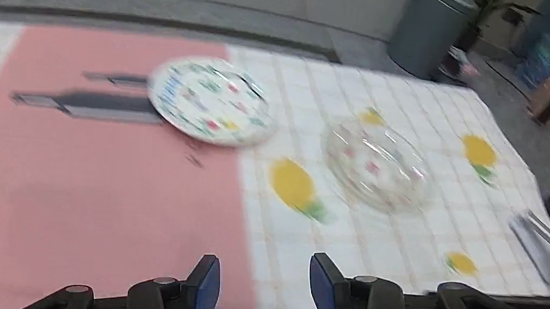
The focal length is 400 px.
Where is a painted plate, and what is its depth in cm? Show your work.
Position in the image: (205, 96)
Endpoints: (157, 67), (268, 135)
Span in the image = sqrt((268 - 157)**2 + (135 - 67)**2) = 130 px
Physical span ~ 15.4 cm
Distance = focal length * physical span / span in the image = 400 * 15.4 / 130 = 47.4 cm
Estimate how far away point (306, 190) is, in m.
0.41
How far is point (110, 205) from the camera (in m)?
0.33
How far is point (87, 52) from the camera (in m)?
0.45
